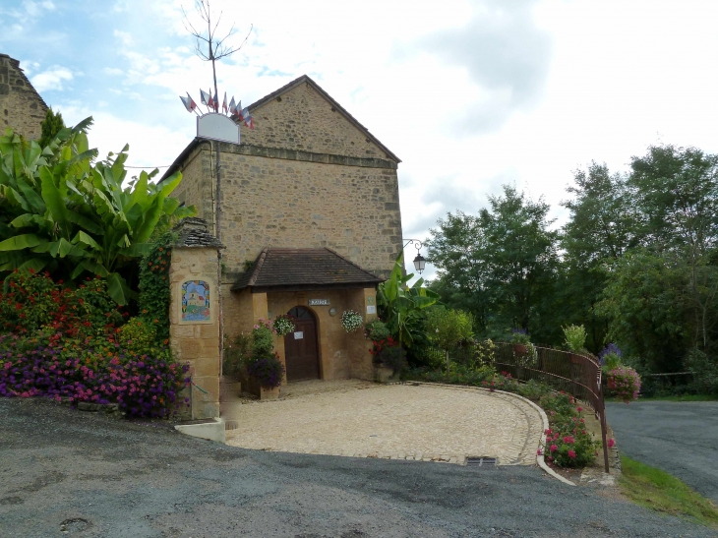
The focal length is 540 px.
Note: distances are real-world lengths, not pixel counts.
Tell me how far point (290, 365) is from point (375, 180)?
236 inches

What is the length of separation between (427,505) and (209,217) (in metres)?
10.1

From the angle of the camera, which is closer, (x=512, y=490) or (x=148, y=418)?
(x=512, y=490)

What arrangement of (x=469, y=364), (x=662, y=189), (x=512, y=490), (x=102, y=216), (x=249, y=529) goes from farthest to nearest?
(x=662, y=189)
(x=469, y=364)
(x=102, y=216)
(x=512, y=490)
(x=249, y=529)

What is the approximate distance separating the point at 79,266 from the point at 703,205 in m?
23.3

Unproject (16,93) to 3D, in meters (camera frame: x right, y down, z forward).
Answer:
(-8.24, -4.21, 13.08)

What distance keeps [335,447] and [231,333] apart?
657cm

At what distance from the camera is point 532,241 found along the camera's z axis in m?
27.3

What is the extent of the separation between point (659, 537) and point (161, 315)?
264 inches

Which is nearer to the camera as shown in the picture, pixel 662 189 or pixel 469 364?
pixel 469 364

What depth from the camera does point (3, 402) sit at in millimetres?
6793

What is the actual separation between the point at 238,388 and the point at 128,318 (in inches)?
154

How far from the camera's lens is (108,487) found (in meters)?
4.61

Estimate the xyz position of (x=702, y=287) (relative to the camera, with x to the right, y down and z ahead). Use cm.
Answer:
(1141, 62, 1806)

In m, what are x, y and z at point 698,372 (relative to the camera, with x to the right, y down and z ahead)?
(10.97, 3.33, 17.56)

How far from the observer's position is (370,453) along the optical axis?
23.3 feet

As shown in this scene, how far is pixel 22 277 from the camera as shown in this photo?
857 centimetres

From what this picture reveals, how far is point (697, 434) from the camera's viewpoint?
35.3 ft

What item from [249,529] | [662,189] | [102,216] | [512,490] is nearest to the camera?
[249,529]

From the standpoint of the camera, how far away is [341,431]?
856 cm

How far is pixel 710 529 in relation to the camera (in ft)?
17.2

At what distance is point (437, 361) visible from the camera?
14.2 m

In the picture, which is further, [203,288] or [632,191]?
[632,191]
